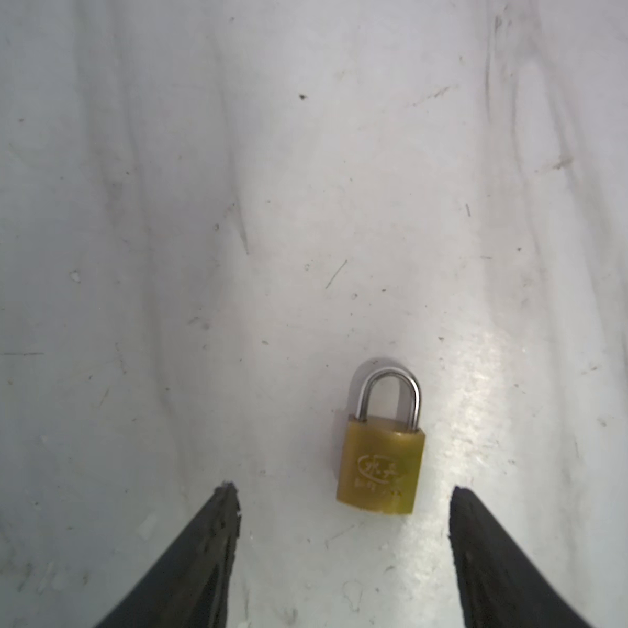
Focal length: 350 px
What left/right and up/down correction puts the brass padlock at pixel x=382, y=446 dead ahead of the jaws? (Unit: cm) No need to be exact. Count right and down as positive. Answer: (1, 0)
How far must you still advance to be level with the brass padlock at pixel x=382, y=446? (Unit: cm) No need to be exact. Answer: 2
